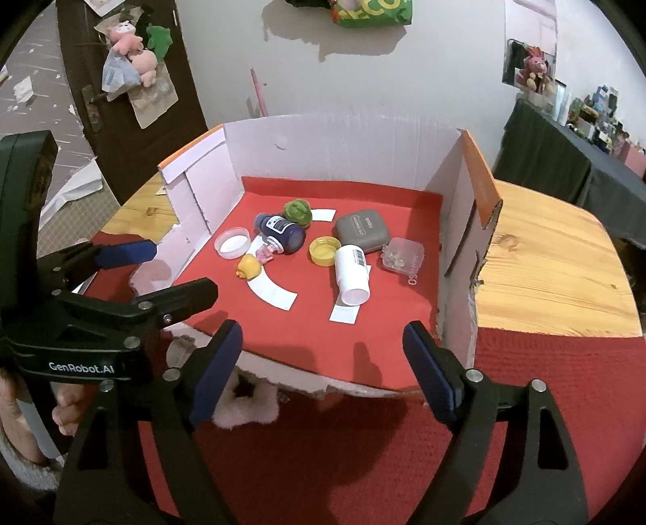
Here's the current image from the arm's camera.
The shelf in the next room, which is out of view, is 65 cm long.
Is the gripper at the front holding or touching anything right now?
No, its jaws are open and there is nothing between them.
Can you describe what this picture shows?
An open black gripper faces a white-walled cardboard box lined with red, which holds several small items on a table partly covered by a red cloth.
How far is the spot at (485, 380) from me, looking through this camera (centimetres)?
6.3 cm.
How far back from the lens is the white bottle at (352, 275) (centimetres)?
18.5 cm.
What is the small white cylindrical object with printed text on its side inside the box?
It is a small white bottle.
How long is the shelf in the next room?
The shelf is 65 cm long.
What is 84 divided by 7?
84 divided by 7 is 12.
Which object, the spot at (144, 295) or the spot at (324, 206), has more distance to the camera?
The spot at (324, 206).
